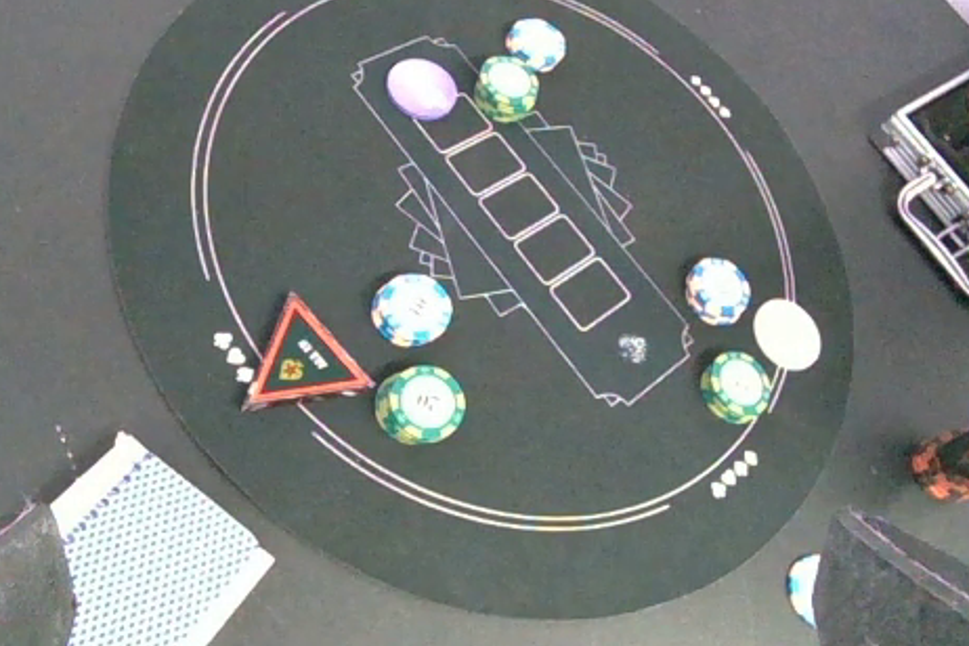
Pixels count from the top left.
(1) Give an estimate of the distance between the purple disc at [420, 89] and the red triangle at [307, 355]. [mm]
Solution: 202 mm
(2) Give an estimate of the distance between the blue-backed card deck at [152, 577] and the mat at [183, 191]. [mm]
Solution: 211 mm
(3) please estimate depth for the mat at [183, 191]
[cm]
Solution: 46.0 cm
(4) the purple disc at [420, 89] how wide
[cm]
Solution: 4.7 cm
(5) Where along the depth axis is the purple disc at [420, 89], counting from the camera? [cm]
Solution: 53.4 cm
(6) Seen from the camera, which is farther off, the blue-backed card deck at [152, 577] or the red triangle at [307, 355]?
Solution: the red triangle
